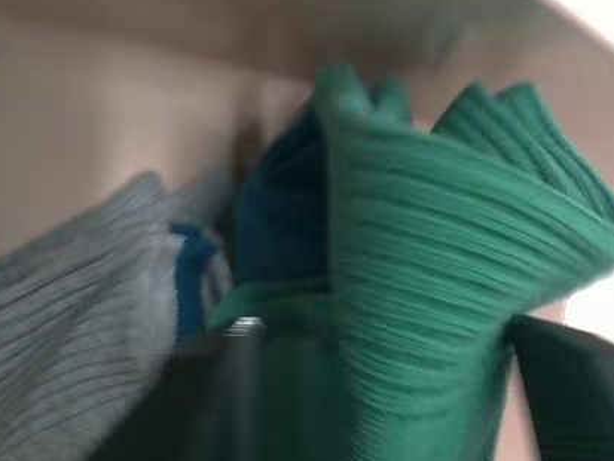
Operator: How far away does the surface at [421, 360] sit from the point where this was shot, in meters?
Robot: The depth is 0.088 meters.
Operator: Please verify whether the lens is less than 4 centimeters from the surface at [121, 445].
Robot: no
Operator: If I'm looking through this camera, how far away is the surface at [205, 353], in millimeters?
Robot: Maybe 81 millimeters.
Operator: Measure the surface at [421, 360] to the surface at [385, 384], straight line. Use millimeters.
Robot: Best guess: 7 millimeters.
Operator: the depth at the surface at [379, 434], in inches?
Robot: I'd estimate 3.5 inches.
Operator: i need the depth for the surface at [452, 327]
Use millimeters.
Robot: Roughly 88 millimeters from the viewpoint.
